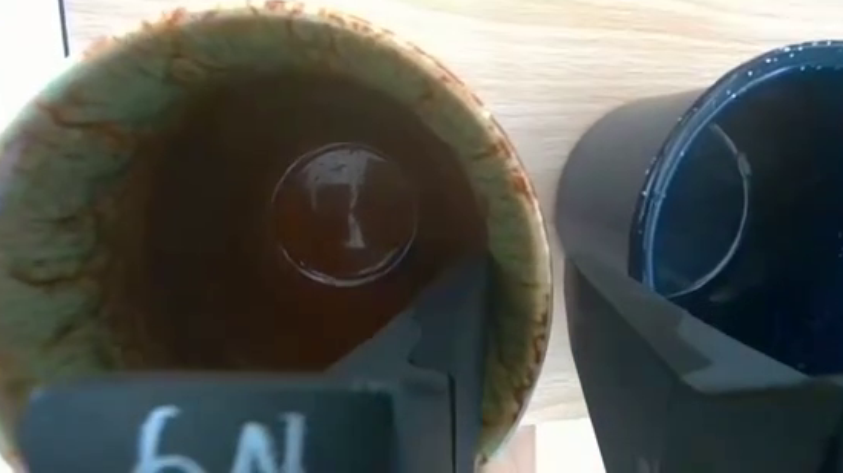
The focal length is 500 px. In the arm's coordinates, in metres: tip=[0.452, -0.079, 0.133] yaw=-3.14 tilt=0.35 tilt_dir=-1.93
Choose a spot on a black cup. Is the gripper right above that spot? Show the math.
Black cup: at (777, 213)
Where the gripper would land: (516, 277)
Gap right in the image: about 0.119 m
Gap up in the image: about 0.008 m
Image right, in the arm's axes = (cos(yaw), sin(yaw)) = (cos(-3.14), sin(-3.14)) = (-1.000, -0.002)
Image up, in the arm's axes = (-sin(yaw), cos(yaw)) = (0.002, -1.000)
Move = gap right * image right + gap up * image up = 0.119 * (-1.000, -0.002) + 0.008 * (0.002, -1.000) = (-0.119, -0.008) m
Goal = tip + move = (0.452, -0.079) + (-0.119, -0.008) = (0.333, -0.087) m
Length of the move = sqrt((-0.119)^2 + (-0.008)^2) = 0.119 m
Lined up (within 0.02 m)? 0.119 >= 0.02, so no
